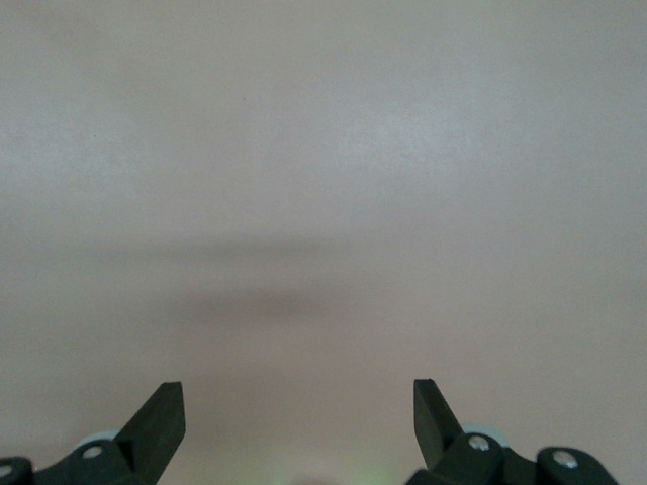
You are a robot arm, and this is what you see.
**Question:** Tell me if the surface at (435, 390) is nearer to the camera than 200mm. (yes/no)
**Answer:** Yes

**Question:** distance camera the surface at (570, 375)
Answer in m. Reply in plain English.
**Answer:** The surface at (570, 375) appears at a camera distance of 0.634m.

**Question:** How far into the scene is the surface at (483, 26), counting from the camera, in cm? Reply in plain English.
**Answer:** From the lens, the surface at (483, 26) is about 55.3cm away.

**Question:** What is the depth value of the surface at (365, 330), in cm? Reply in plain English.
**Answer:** The range from the camera to the surface at (365, 330) is 63.6cm.

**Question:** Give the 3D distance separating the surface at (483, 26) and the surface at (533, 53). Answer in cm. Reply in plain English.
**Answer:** The Euclidean distance from the surface at (483, 26) to the surface at (533, 53) measures 8.1cm.

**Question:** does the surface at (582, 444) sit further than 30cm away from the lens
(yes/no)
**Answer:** Yes

